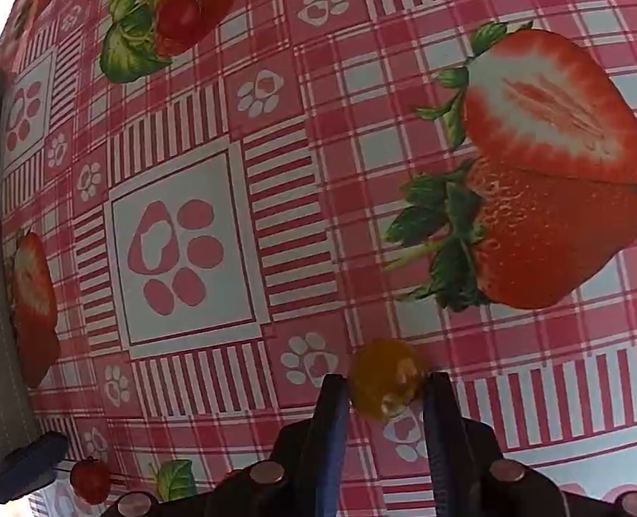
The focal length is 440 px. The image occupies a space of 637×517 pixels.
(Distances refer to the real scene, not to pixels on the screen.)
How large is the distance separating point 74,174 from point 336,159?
0.463 ft

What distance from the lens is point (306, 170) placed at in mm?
142

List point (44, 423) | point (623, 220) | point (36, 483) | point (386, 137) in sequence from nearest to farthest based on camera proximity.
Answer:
point (623, 220) → point (386, 137) → point (36, 483) → point (44, 423)

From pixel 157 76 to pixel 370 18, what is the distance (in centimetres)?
9.6

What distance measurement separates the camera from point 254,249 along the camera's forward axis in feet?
0.488

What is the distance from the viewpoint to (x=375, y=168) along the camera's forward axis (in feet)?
0.436

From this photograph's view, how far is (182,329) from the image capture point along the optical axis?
16.0 centimetres

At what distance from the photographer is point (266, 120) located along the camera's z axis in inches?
5.86

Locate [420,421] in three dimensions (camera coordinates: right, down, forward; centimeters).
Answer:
(3.0, 4.9, 12.4)

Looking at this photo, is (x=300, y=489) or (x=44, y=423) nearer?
(x=300, y=489)

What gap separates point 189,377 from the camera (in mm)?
158

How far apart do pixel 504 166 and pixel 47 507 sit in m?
0.309

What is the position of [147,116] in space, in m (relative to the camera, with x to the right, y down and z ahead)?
(-0.075, -0.061, 0.174)

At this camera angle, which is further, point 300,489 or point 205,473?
point 205,473

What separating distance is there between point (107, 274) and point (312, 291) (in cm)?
10.0

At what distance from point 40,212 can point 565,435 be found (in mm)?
258

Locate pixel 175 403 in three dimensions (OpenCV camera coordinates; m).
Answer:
(-0.058, 0.056, 0.161)

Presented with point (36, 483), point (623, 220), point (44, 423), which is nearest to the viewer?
point (623, 220)

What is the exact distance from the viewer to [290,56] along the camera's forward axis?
0.482ft

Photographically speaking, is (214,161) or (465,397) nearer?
(465,397)

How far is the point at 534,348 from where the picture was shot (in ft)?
0.365

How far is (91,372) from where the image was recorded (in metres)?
0.184

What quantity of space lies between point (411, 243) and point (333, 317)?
3.3 centimetres
